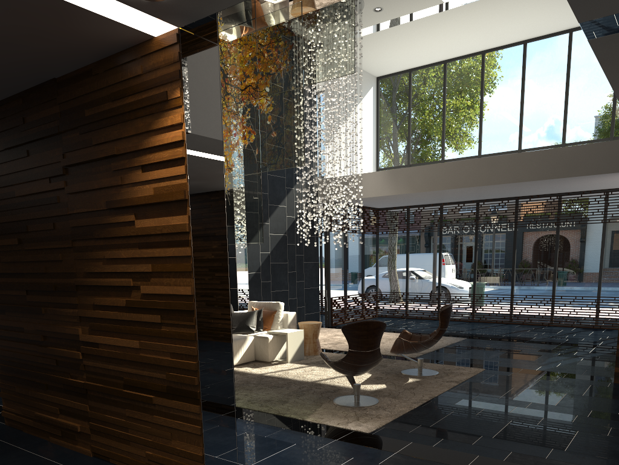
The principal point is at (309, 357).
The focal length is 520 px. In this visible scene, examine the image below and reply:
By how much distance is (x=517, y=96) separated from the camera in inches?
438

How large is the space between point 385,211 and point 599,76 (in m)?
5.17

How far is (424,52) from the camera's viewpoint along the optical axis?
11.4 metres

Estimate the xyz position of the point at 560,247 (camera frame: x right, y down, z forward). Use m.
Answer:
(5.35, -2.35, 11.10)

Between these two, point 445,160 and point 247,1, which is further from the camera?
point 445,160

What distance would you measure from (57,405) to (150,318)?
1.59 metres

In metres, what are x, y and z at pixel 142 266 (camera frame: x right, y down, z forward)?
(-1.09, -0.59, 3.40)

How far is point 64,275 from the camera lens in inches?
158

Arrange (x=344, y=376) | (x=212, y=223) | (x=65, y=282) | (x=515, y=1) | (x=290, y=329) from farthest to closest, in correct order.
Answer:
(x=515, y=1) > (x=290, y=329) > (x=344, y=376) > (x=65, y=282) > (x=212, y=223)

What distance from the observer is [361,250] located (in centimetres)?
1305

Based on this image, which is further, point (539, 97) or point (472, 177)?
point (539, 97)

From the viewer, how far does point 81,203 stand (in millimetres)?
3719

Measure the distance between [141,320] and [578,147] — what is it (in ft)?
26.9

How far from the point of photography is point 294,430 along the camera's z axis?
471 centimetres

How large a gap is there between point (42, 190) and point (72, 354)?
49.7 inches

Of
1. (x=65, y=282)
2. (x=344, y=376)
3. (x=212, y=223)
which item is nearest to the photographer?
(x=212, y=223)

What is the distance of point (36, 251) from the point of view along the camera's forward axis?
420 cm

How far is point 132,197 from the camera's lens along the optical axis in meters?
3.34

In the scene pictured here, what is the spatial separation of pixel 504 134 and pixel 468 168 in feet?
8.31

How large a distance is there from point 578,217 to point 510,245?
1432 mm

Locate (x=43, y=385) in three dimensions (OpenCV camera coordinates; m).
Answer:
(-2.27, 0.23, 4.46)

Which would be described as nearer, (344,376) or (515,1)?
(344,376)

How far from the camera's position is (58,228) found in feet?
13.0
